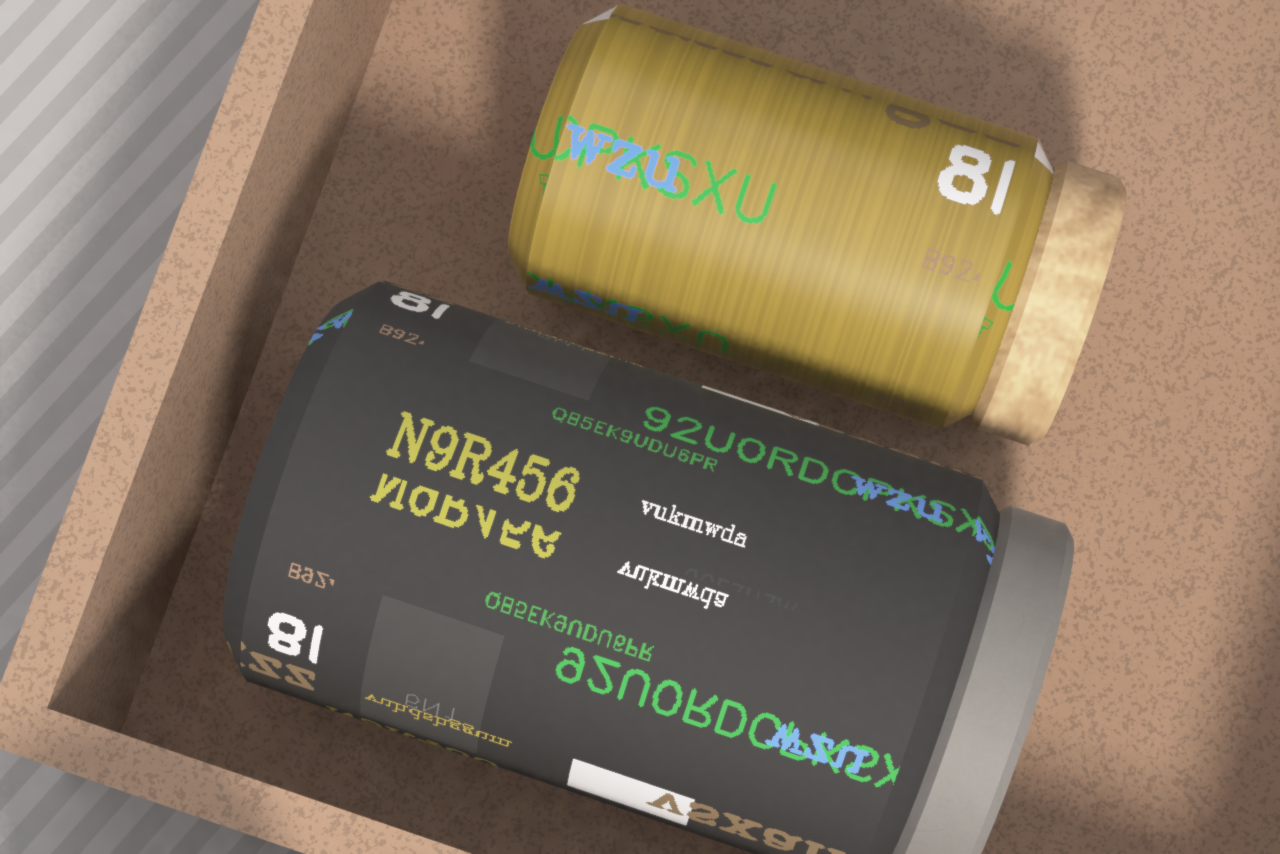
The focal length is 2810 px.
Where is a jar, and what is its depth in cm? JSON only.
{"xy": [812, 226], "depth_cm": 54.2}
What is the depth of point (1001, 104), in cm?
61.0
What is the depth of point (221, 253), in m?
0.533
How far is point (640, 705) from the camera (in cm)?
51.1
